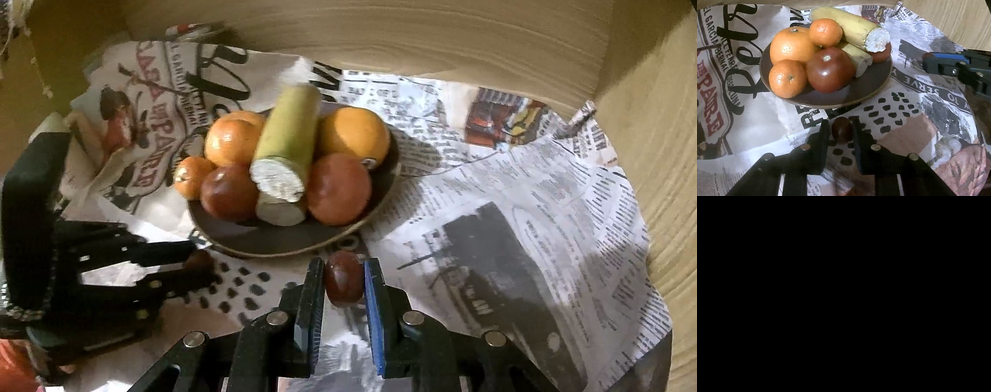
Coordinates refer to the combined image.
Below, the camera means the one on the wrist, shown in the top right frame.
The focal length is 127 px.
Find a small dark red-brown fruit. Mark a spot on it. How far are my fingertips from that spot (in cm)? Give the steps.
Where the fingertips would meet: at (841, 124), depth ≈ 13.1 cm
Small dark red-brown fruit: at (842, 130), depth ≈ 11.2 cm
Forward = object depth - fingertip depth = 11.2 - 13.1 = -1.9 cm
Right of the fingertips ≈ 0.1 cm
Down from the fingertips ≈ 0.1 cm
Straight-line distance = √(forward² + right² + down²) = √((-1.9)² + 0.1² + 0.1²) = 1.9 cm
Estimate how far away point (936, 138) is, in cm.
11.2
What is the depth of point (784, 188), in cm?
4.5
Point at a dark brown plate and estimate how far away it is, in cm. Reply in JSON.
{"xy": [868, 90], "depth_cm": 13.5}
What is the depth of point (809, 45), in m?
0.13
